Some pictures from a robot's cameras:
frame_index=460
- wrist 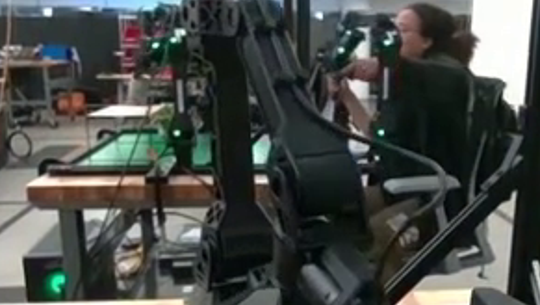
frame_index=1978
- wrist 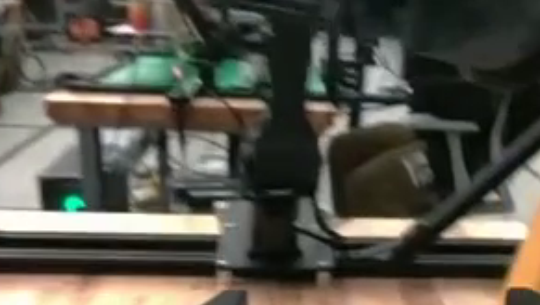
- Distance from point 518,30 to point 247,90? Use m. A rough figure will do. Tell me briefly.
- Roughly 1.7 m in a straight line.
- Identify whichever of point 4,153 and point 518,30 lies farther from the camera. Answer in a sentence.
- Point 4,153 sits farther back.
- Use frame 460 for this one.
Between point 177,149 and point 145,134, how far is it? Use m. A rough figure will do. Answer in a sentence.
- My estimate is 0.3 m.
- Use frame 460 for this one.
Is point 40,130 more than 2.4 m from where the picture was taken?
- yes
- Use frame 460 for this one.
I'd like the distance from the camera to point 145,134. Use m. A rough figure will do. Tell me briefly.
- Somewhere near 2.3 m.
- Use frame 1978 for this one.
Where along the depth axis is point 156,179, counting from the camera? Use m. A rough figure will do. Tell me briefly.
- Close to 2.9 m.
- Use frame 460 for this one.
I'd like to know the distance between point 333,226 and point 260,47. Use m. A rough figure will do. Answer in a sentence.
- It comes to 0.2 m.
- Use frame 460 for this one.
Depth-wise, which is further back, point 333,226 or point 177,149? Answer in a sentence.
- My answer is point 177,149.
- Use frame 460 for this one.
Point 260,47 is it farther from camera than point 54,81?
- no
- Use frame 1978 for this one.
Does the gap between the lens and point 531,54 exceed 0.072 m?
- yes
